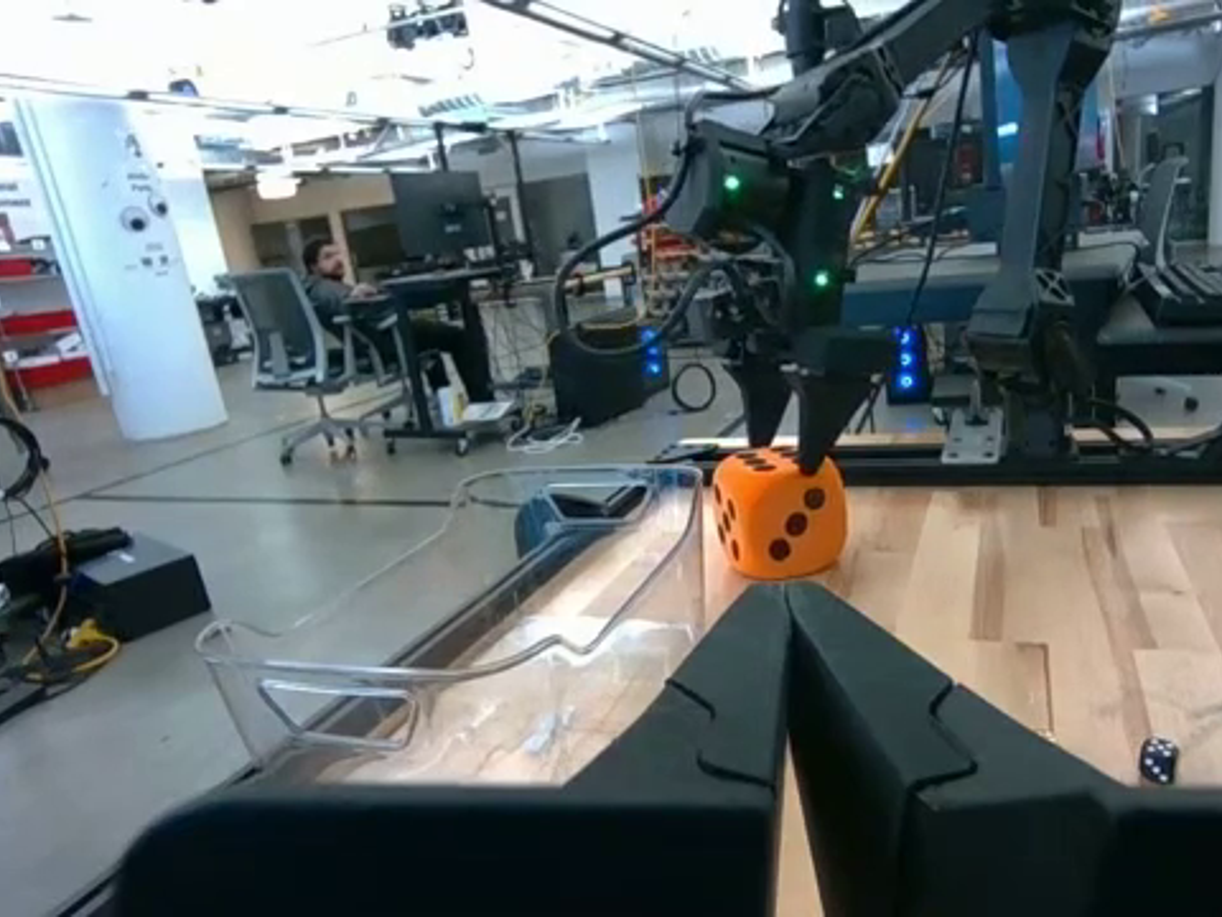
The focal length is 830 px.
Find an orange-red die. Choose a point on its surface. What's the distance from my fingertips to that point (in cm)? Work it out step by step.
Where the fingertips would meet: at (786, 610), depth: about 11.0 cm
Orange-red die: at (780, 505), depth: about 58.4 cm
Forward = object depth - fingertip depth = 58.4 - 11.0 = 47.4 cm
Right of the fingertips: about 4.0 cm
Down from the fingertips: about 0.9 cm
Straight-line distance = sqrt(forward^2 + right^2 + down^2) = sqrt(47.4^2 + 4.0^2 + 0.9^2) = 47.6 cm
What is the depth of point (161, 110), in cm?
498.7
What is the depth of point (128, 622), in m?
2.909
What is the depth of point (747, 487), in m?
0.585
